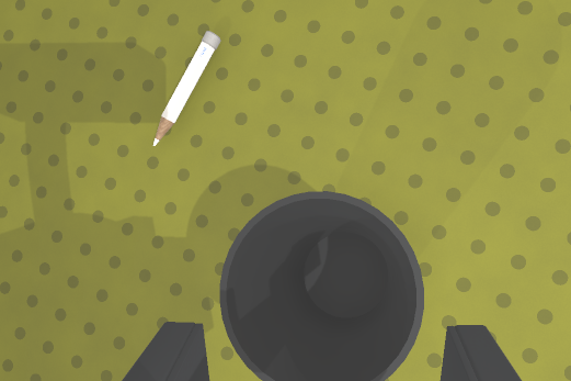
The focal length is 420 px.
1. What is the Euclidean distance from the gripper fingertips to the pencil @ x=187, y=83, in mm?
Approximately 225 mm
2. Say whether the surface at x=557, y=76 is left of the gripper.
No
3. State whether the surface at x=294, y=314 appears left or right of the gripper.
Left
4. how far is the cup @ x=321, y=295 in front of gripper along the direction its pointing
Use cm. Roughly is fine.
Approximately 13 cm
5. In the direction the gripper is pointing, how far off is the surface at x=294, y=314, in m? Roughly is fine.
Approximately 0.10 m
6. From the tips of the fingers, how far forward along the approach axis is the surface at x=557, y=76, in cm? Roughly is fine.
Approximately 17 cm
